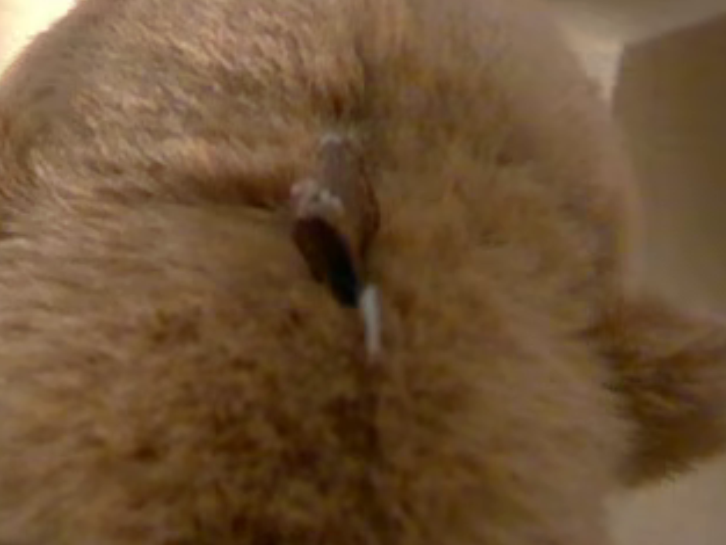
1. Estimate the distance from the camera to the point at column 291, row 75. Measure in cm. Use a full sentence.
The point at column 291, row 75 appears at a camera distance of 7.0 centimetres.
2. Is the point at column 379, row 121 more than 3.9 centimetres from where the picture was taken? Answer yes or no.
Yes.
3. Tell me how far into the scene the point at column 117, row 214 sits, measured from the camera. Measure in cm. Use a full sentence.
The z-distance from the camera to the point at column 117, row 214 is 6.4 centimetres.
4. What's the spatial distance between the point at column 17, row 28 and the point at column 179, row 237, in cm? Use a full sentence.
The point at column 17, row 28 and the point at column 179, row 237 are 15.8 centimetres apart.
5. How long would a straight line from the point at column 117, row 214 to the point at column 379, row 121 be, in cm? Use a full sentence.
In the real scene, the point at column 117, row 214 and the point at column 379, row 121 are separated by 2.5 centimetres, point to point.
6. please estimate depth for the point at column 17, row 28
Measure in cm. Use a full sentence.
The scene depth at the point at column 17, row 28 is 18.7 centimetres.
